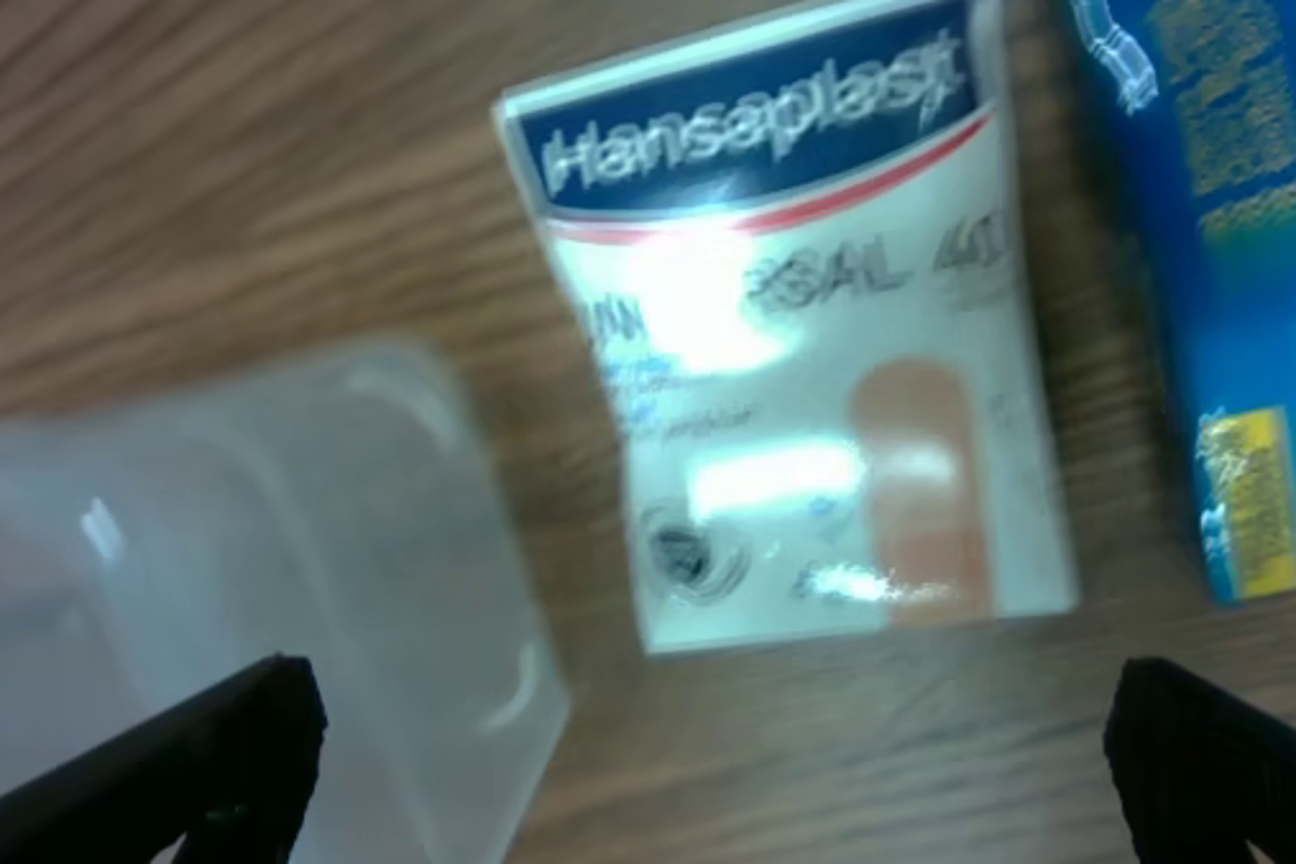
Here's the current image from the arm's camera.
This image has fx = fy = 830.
The physical length of the white Hansaplast box at (801,328) comes to roughly 104 millimeters.
The white Hansaplast box at (801,328) is roughly 70 millimeters across.
Straight-line distance, the white Hansaplast box at (801,328) to the blue box at (1289,226): 73 millimeters.
